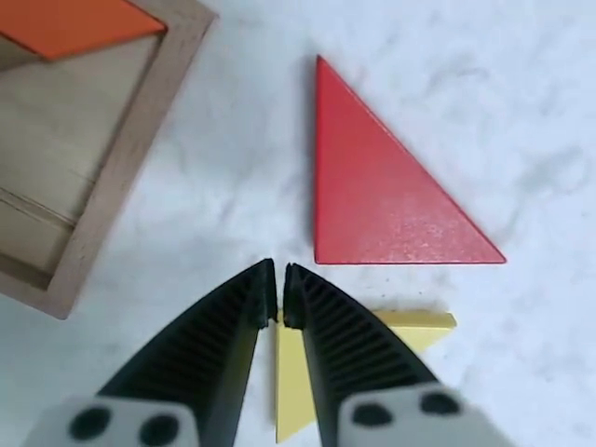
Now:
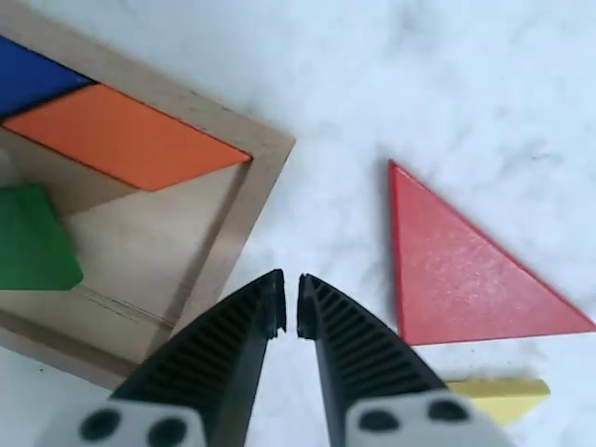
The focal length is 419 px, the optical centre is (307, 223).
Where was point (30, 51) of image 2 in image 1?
out of view
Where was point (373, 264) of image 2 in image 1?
[293, 173]
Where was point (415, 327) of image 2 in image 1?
[330, 246]
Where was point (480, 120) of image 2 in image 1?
[412, 24]
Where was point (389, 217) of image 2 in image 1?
[313, 123]
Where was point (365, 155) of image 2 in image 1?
[291, 49]
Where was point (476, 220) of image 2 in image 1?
[400, 136]
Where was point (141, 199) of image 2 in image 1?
[41, 69]
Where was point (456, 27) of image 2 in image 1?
out of view
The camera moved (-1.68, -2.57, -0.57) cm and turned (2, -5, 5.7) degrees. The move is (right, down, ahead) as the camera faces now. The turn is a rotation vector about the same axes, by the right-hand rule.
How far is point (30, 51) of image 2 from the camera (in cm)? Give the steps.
Match in image 1: out of view, so can't triangulate
Depth ≈ 11.5 cm
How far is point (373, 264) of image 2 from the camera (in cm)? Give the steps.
Match in image 1: (293, 173)
Lens distortion: small
Without the rotation = (293, 173) rotated by (-2, 5, -5.7) degrees = (325, 188)
Shift in y = 188 - 264 = -76 px
Pixels from centre = 188 - 223 = -35 px
Depth = (focal length * move down - pixels from centre * move ahead) / shift = (419 * (-2.57) - (-35) * (-0.57)) / (-76) = (-1076.83 - 19.95) / (-76) = -1096.78 / (-76) = 14.4 cm
